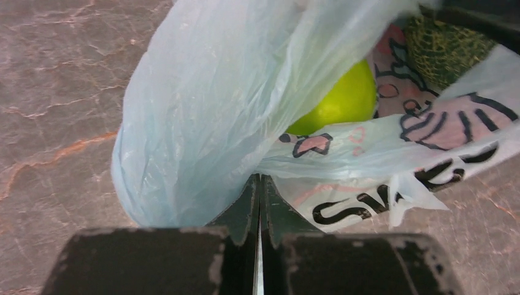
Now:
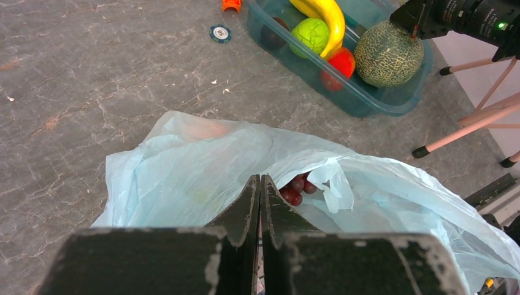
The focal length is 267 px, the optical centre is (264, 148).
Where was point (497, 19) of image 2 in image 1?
out of view
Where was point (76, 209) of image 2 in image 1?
[109, 64]
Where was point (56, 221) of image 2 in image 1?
[72, 72]
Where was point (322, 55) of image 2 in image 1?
out of view
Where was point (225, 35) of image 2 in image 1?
out of view
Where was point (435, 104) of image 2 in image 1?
out of view
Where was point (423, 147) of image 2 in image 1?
out of view
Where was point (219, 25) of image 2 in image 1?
out of view
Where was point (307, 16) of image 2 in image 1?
out of view
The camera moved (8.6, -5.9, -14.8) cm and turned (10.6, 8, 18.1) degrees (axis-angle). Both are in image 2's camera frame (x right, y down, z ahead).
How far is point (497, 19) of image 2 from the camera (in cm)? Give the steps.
Match in image 1: out of view, so can't triangulate
Estimated depth ≈ 30.9 cm
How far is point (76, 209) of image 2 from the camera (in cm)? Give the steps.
Match in image 1: (109, 64)
Lens distortion: small
Corrected for the turn = (109, 64) rotated by (-10.6, -8, -18.1) degrees = (47, 171)
Disparity in y = 171 - 209 = -38 px
Pixels from centre = 171 - 148 = 23 px
Depth = (focal length × move down - pixels from centre × move ahead) / disparity = (267 × (-5.9) - 23 × (-14.8)) / (-38) = (-1575.3 - (-340.4)) / (-38) = -1234.9 / (-38) = 32.5 cm
